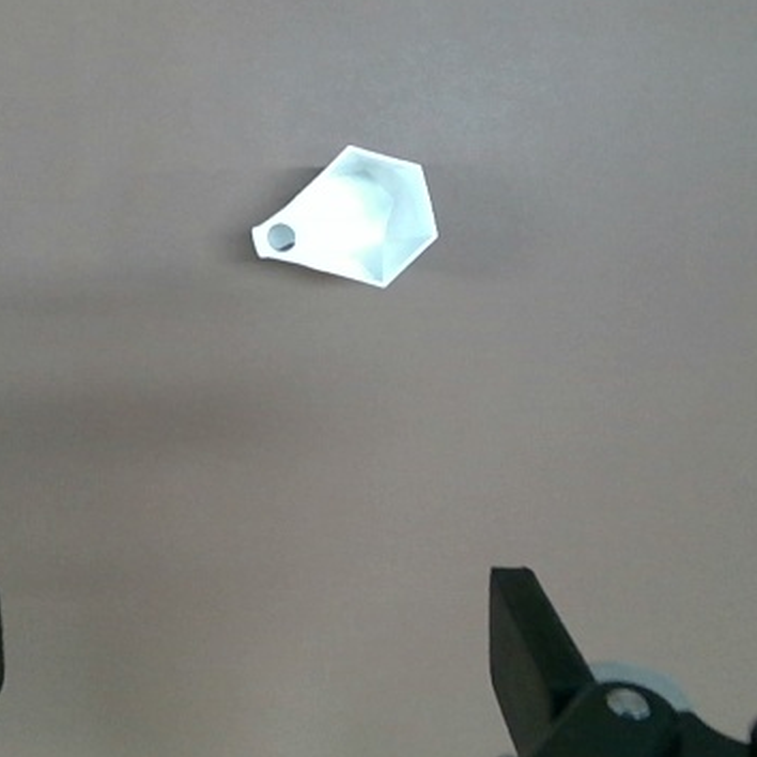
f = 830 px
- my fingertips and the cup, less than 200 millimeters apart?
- No.
